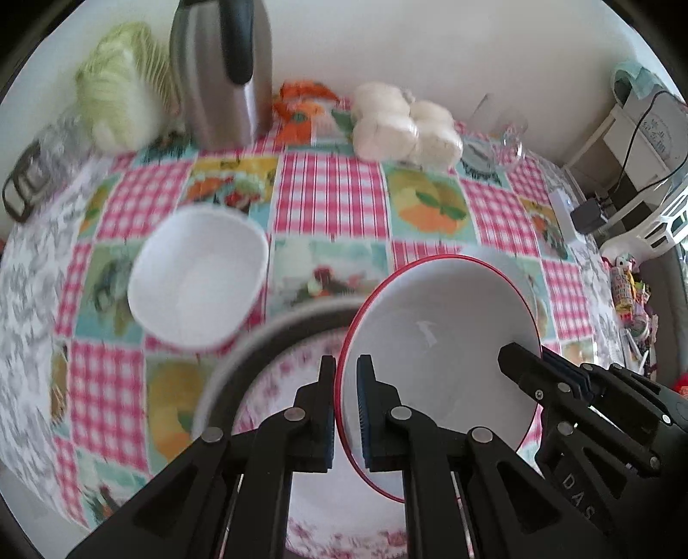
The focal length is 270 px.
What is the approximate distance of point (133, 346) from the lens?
7.62 inches

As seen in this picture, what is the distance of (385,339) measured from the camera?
0.131 metres

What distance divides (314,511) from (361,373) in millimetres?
151

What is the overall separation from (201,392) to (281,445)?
17.6cm

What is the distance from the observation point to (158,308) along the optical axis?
17.9 centimetres

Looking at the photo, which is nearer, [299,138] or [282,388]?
[282,388]

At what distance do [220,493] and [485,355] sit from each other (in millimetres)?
144

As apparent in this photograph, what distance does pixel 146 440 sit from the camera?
0.547 ft

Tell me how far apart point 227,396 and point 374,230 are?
0.701 feet

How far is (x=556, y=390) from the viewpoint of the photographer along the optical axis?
8.2 cm

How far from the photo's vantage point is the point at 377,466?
62mm

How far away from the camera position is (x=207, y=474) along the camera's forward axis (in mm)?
49

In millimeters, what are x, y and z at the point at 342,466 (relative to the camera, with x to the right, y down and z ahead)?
(0, 131, 171)

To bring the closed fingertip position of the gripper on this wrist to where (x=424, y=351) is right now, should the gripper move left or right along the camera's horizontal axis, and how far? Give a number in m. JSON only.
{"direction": "right", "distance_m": 0.045}

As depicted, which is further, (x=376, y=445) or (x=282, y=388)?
(x=282, y=388)

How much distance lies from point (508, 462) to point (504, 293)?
89 mm

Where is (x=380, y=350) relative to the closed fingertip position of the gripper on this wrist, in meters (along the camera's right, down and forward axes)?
(0.019, -0.007, 0.000)

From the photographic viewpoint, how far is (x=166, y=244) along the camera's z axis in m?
0.183

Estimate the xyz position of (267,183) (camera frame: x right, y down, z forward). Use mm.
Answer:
(-86, -128, 275)

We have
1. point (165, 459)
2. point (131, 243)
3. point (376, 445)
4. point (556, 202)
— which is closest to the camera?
point (376, 445)

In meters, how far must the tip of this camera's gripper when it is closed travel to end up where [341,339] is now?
0.049

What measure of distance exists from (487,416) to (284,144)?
14.13 inches

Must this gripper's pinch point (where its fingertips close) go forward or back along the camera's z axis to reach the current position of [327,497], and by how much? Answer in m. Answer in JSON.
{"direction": "forward", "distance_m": 0.028}

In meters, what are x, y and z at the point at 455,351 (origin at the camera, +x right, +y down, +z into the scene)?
(0.065, 0.033, 0.141)

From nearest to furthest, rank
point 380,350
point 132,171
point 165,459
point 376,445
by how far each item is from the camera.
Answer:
point 376,445
point 380,350
point 165,459
point 132,171

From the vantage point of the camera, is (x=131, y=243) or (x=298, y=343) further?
(x=131, y=243)

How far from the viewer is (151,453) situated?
16.3 cm
